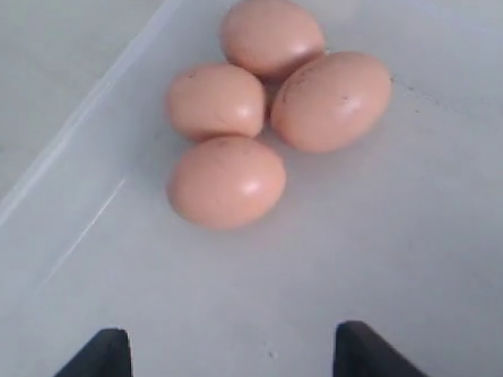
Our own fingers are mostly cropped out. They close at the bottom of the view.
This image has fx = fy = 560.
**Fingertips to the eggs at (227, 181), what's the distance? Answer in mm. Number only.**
139

